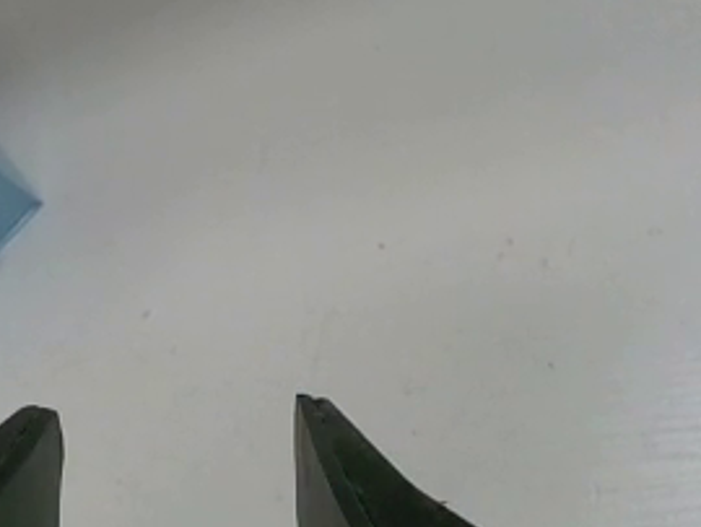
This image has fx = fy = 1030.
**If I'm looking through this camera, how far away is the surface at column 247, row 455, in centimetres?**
44.7 cm.

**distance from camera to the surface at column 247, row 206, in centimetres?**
The camera is 51.2 cm from the surface at column 247, row 206.

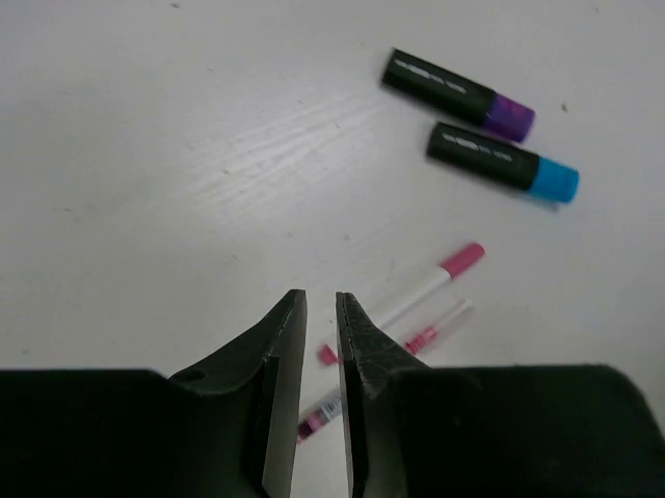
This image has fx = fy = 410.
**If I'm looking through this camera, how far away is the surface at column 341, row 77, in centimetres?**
26.1 cm.

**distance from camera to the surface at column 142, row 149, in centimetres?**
The camera is 23.2 cm from the surface at column 142, row 149.

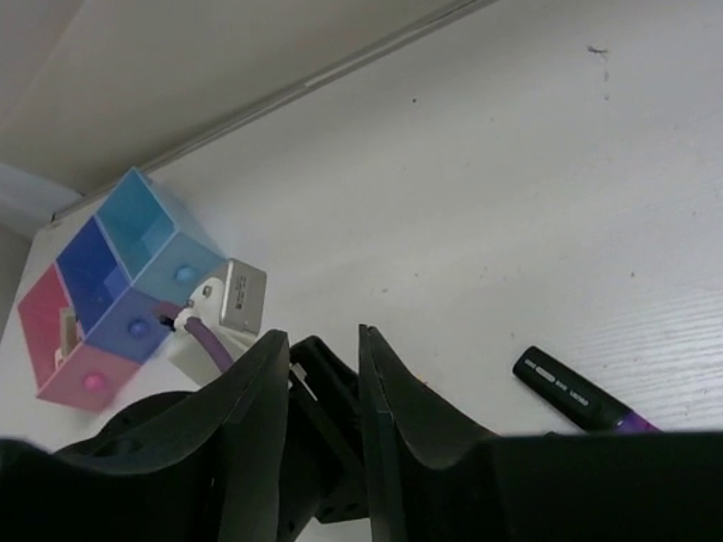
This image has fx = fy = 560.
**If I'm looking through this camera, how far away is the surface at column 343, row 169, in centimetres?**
55.8 cm.

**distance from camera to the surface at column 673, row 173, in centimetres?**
The camera is 38.5 cm from the surface at column 673, row 173.

